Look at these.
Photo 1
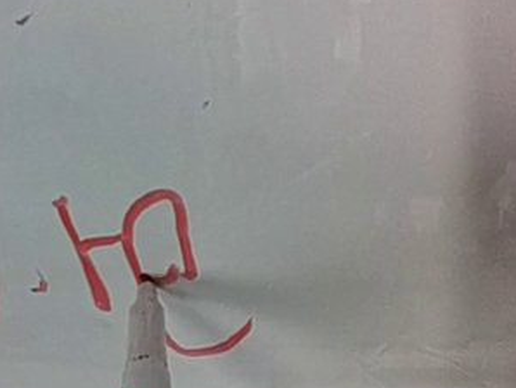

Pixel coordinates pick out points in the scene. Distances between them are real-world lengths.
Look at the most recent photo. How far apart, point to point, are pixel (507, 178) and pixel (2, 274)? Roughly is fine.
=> roughly 14 cm
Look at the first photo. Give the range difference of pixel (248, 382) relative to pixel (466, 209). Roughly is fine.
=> roughly 5 cm
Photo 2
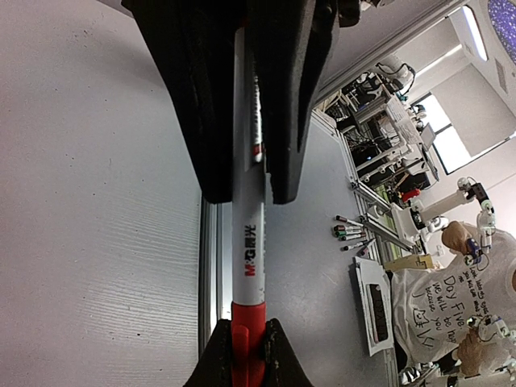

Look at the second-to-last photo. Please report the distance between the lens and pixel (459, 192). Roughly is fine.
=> roughly 11 cm
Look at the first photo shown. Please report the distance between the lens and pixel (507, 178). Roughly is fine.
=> roughly 10 cm
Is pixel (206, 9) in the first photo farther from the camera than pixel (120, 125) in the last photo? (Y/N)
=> N
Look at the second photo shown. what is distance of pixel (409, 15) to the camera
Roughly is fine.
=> roughly 56 cm
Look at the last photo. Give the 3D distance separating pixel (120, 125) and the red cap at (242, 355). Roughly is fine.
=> roughly 38 cm
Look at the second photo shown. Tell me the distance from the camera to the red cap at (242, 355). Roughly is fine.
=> roughly 7 cm
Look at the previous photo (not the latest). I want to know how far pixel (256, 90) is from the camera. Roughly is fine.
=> roughly 11 cm
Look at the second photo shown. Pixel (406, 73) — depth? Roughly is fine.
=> roughly 174 cm
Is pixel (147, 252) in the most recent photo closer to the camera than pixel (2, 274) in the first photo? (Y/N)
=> N
